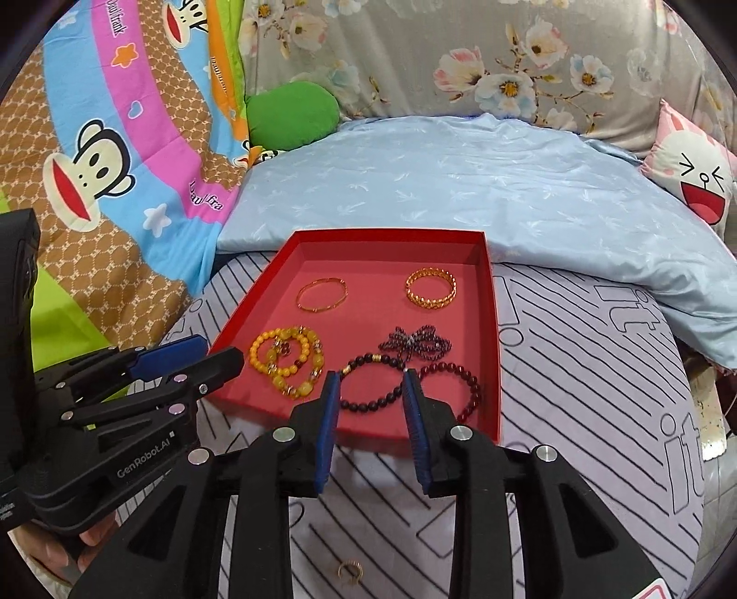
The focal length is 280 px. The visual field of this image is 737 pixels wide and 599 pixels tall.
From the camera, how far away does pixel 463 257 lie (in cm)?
32.7

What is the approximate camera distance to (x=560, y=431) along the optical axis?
176 mm

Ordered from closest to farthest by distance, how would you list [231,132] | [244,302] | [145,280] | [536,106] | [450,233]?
[244,302]
[450,233]
[145,280]
[231,132]
[536,106]

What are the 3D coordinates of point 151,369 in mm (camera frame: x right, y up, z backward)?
(-131, -36, -131)

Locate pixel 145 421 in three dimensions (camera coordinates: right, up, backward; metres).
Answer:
(-0.076, -0.038, -0.069)

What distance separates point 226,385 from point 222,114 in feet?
2.448

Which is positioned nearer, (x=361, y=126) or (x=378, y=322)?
(x=378, y=322)

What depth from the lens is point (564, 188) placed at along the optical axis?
0.406 meters

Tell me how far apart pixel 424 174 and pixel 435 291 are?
28.0 cm

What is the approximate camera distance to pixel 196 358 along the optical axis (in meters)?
0.162

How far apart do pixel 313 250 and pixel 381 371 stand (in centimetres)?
20.2

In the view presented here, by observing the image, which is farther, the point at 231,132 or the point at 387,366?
the point at 231,132

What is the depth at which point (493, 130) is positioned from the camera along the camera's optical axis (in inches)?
27.77

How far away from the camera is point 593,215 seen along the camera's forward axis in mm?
335

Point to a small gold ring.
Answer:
(350, 570)

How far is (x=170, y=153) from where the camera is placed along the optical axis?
40.9 centimetres

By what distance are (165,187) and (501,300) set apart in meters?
0.573

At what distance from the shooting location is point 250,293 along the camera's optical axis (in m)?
0.281
